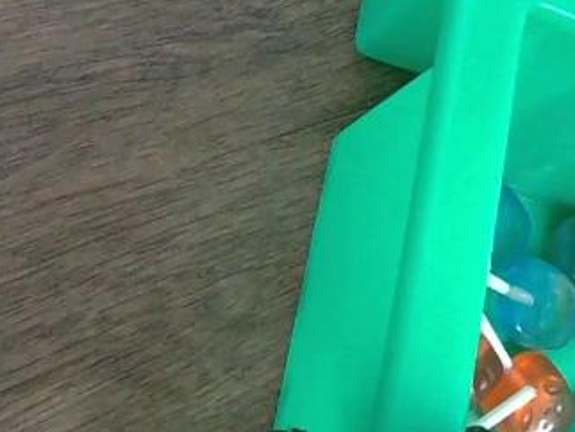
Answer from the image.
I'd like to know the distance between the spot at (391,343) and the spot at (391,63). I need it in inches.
around 3.5 in

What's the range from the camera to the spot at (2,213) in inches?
around 5.6 in

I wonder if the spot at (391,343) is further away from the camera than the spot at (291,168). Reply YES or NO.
NO

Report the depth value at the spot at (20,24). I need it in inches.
around 5.8 in

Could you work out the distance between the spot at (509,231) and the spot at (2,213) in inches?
around 4.3 in

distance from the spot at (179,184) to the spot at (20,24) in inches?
around 1.8 in

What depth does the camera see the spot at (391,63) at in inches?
around 6.2 in

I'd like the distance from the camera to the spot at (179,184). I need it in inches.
around 6.0 in

